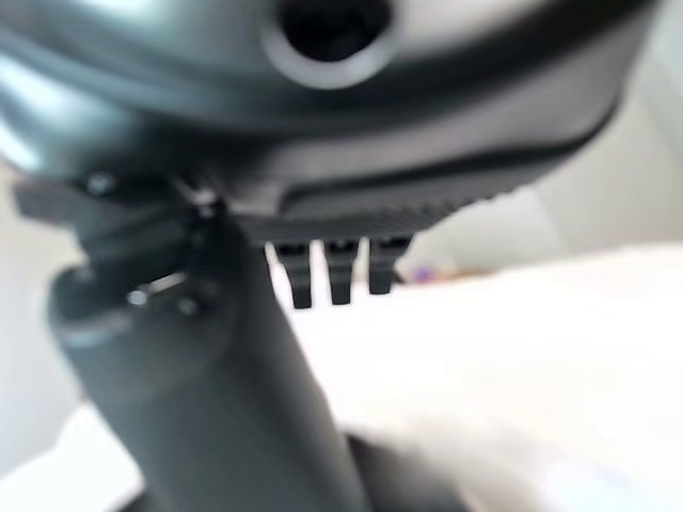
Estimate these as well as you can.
Q: Which of the two, the spot at pixel 441,495 or the spot at pixel 261,431, is further from the camera?
A: When the spot at pixel 441,495 and the spot at pixel 261,431 are compared by camera distance, the farther is the spot at pixel 441,495.
Q: Which of the two, the spot at pixel 530,445 or the spot at pixel 236,329, is further from the camera?
A: When the spot at pixel 530,445 and the spot at pixel 236,329 are compared by camera distance, the farther is the spot at pixel 530,445.
Q: Which of the two, the spot at pixel 239,222 or the spot at pixel 348,433, is further from the camera?
A: When the spot at pixel 239,222 and the spot at pixel 348,433 are compared by camera distance, the farther is the spot at pixel 348,433.
Q: what depth is the spot at pixel 261,65 at
I need it in inches.
A: The scene depth at the spot at pixel 261,65 is 1.8 in.
